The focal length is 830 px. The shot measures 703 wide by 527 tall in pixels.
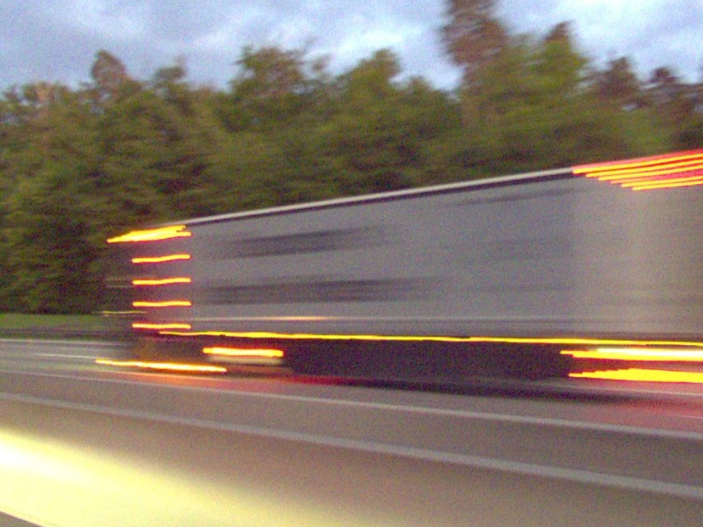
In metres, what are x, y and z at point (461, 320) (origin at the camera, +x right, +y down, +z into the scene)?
(2.09, 1.05, 15.61)

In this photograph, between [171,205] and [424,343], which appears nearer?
[424,343]

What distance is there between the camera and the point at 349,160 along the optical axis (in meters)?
58.3

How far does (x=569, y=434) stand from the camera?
33.2 feet

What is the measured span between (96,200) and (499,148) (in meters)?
33.6

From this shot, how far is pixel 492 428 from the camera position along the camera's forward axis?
1095 cm

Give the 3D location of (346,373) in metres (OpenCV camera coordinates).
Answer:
(-0.10, 2.61, 20.38)

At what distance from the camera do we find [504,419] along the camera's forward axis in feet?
40.0

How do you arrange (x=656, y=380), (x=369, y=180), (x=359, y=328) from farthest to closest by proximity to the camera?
(x=369, y=180) → (x=359, y=328) → (x=656, y=380)

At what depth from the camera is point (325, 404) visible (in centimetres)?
1490

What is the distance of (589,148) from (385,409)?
33.9m

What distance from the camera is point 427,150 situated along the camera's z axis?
164ft

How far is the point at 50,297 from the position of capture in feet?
265

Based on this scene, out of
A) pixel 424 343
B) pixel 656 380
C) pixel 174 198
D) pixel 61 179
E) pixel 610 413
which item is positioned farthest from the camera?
pixel 61 179

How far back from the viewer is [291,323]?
1898cm

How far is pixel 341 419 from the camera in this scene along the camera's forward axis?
486 inches

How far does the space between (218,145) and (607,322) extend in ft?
179

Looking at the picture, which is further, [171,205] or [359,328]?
[171,205]

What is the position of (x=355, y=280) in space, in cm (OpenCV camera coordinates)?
(11, 35, 1771)

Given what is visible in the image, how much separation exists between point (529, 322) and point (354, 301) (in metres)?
4.31

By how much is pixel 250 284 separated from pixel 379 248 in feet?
13.8

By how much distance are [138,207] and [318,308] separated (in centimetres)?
4630

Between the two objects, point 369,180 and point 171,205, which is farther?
point 171,205
